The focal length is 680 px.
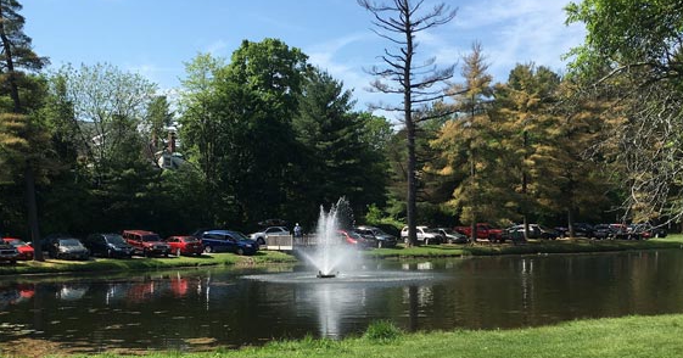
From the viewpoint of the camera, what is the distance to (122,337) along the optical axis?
56.9 ft

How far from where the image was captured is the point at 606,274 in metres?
34.3

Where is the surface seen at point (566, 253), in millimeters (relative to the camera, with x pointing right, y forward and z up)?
(18253, 54418, -6061)

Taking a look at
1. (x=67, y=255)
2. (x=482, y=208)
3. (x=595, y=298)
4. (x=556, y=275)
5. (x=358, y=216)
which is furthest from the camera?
(x=358, y=216)

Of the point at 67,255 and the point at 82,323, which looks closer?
the point at 82,323

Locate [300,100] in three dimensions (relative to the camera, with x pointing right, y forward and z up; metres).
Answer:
(-3.89, 65.35, 7.43)

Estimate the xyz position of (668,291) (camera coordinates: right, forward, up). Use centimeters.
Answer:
(1267, 2573, -435)

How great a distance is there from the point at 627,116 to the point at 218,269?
1387 inches

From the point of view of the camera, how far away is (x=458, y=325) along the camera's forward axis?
712 inches

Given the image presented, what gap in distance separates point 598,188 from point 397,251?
961 inches

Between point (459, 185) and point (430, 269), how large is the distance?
87.1 feet

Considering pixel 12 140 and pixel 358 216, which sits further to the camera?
pixel 358 216

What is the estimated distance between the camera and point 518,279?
3173 centimetres

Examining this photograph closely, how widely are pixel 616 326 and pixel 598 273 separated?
21.0 meters

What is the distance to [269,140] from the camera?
2447 inches

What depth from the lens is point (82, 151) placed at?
189 ft

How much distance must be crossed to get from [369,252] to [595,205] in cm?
2801

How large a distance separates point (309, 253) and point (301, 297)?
24.3 meters

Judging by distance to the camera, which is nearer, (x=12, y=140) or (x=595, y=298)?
(x=595, y=298)

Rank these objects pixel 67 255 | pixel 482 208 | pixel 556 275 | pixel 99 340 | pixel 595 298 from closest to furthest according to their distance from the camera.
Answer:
1. pixel 99 340
2. pixel 595 298
3. pixel 556 275
4. pixel 67 255
5. pixel 482 208

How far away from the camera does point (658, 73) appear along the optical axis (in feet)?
28.4

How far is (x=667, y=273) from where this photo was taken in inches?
1351

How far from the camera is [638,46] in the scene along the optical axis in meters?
9.28
